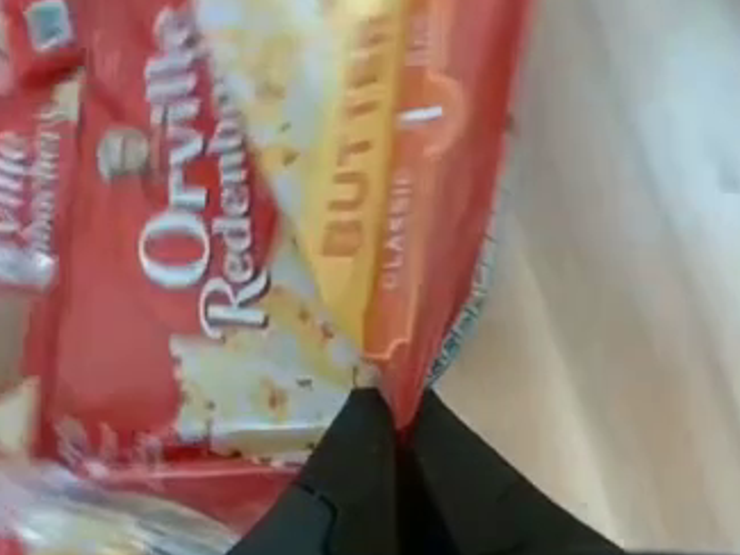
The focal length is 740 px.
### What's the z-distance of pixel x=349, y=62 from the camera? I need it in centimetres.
Around 12.2cm.

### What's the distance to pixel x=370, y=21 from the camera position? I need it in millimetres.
Around 121mm.

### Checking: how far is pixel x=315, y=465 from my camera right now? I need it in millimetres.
Around 79mm.

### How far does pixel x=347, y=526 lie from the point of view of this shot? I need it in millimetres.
Around 66mm.

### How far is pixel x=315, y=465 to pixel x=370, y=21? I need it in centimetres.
Around 7.5cm.

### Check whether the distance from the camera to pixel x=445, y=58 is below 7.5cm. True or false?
False.

